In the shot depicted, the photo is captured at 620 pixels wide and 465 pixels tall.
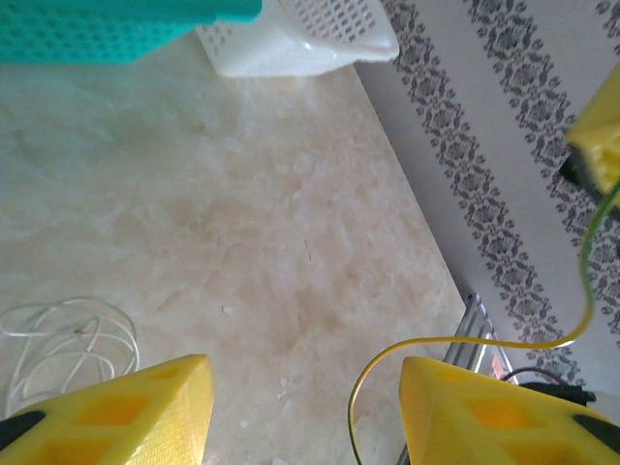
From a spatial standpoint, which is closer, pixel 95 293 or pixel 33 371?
pixel 33 371

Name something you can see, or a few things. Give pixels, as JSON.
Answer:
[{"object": "white wire coil", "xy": [68, 341]}]

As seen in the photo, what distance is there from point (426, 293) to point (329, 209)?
217mm

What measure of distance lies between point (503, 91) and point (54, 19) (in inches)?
23.74

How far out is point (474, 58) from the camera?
23.43 inches

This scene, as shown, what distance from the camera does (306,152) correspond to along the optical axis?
16.86 inches

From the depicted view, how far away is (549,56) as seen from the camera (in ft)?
1.78

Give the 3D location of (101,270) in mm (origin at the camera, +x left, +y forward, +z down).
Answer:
(119, 223, 21)

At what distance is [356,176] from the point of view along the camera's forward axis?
496mm

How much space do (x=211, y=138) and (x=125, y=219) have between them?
11.5cm

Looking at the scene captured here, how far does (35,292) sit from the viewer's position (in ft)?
0.64

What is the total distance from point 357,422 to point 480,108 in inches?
20.32

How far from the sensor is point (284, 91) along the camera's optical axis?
0.44 metres

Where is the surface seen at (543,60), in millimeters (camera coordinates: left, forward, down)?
(-350, 548, -255)

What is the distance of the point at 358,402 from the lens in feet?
1.16

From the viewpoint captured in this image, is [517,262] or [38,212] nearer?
[38,212]

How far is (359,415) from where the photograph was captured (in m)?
0.35

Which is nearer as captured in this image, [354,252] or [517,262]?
[354,252]
